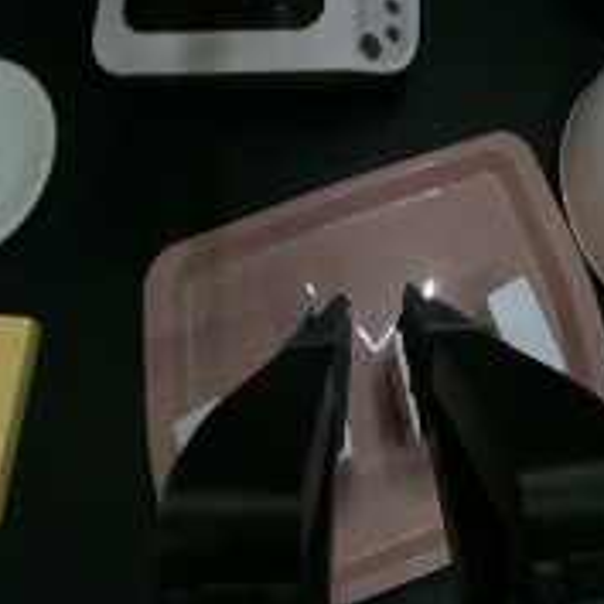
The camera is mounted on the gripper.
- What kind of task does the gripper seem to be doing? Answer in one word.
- Grasping
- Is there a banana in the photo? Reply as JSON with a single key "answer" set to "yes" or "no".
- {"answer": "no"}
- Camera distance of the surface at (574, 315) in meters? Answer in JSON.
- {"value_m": 0.257}
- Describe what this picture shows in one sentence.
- A dark two-fingered gripper reaches over a pink tray holding a few small white pieces, on a black surface with a white device, a yellow object and parts of round pale dishes around it.
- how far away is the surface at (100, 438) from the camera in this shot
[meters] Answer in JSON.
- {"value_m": 0.280}
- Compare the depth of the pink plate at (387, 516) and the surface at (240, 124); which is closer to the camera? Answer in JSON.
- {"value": "pink plate at (387, 516)"}
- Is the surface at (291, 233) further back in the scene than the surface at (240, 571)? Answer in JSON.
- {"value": true}
